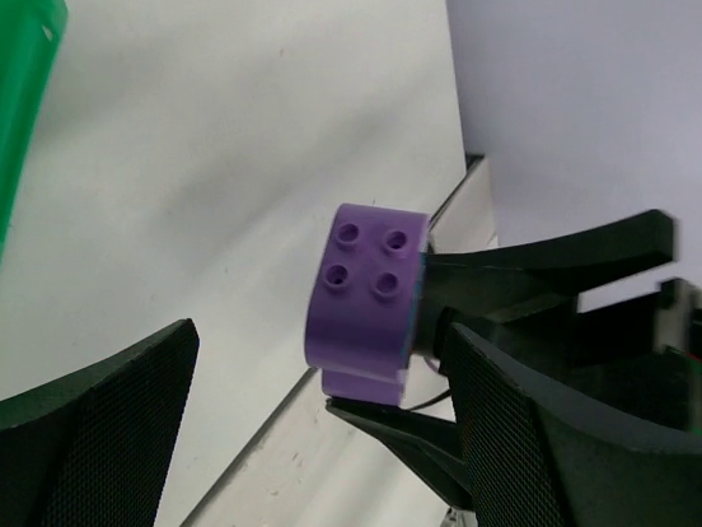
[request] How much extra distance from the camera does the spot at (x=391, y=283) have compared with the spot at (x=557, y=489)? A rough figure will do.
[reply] Roughly 86 mm.
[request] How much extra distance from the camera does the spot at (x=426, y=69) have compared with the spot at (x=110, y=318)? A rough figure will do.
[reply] Roughly 257 mm.
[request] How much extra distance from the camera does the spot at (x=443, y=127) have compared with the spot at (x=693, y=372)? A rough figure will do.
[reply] Roughly 428 mm.
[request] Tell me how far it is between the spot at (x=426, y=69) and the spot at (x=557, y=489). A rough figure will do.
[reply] About 522 mm, straight-line.
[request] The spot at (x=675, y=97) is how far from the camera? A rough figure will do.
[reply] Close to 530 mm.
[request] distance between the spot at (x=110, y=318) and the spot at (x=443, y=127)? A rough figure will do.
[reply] 440 mm
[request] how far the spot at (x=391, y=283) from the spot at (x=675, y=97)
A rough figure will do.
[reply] The distance is about 528 mm.
